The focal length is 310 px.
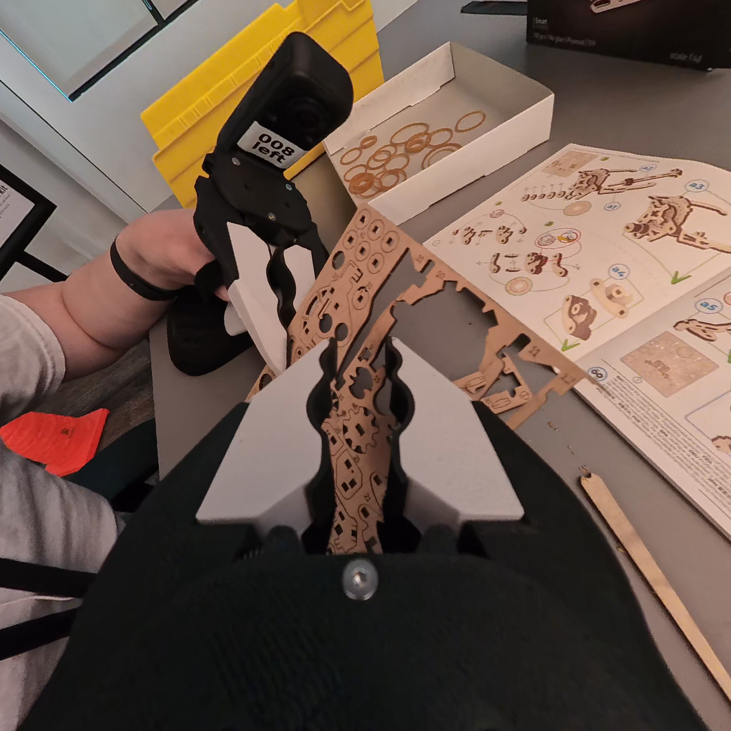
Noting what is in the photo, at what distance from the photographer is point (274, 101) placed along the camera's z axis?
17.0cm

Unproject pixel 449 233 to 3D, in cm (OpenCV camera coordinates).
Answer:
(6.9, -10.8, 25.1)

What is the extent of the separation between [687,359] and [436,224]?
0.190 metres

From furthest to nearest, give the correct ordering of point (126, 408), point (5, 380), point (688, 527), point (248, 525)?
point (126, 408) → point (5, 380) → point (688, 527) → point (248, 525)

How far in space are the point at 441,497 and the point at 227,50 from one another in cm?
61.6

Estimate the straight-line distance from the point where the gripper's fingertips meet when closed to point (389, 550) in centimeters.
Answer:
11.1

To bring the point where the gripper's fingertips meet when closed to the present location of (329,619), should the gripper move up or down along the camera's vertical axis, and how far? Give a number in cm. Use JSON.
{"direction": "down", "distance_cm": 5.1}

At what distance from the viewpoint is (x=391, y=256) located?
0.146m

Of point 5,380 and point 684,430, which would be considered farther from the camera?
point 5,380

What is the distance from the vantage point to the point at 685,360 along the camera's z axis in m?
0.153

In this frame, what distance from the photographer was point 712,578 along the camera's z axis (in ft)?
0.394

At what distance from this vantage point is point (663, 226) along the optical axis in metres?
0.173

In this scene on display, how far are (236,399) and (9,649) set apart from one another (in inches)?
7.31

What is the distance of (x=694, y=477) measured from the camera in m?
0.133

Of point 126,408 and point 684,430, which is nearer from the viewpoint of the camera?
point 684,430

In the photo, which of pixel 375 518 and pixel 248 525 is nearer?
pixel 248 525

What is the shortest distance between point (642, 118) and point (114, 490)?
26.74 inches

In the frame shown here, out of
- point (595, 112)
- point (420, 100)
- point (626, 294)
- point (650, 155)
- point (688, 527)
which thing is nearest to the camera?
point (688, 527)

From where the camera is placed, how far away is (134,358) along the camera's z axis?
175.5 centimetres

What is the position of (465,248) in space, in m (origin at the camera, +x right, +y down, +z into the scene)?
(0.076, -0.089, 0.233)

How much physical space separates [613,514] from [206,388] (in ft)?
0.974

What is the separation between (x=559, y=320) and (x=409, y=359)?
0.376 ft

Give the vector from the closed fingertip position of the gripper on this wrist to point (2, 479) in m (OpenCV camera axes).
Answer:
(-0.281, 0.102, 0.086)

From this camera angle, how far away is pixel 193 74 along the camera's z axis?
16.59 inches

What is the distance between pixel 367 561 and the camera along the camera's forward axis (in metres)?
0.052

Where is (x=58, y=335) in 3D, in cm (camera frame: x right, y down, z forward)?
(-33.4, -3.3, 33.4)

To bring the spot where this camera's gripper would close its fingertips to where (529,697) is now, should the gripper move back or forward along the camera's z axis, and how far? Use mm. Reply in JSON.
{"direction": "back", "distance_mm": 114}
